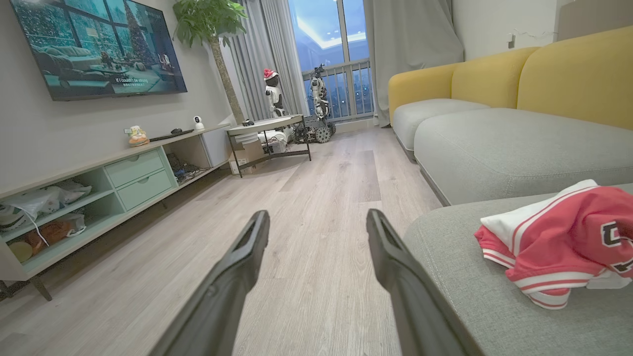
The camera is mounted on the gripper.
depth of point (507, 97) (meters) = 1.52
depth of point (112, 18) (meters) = 1.76
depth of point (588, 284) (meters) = 0.26
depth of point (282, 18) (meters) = 3.44
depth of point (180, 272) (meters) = 1.11
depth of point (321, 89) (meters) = 3.28
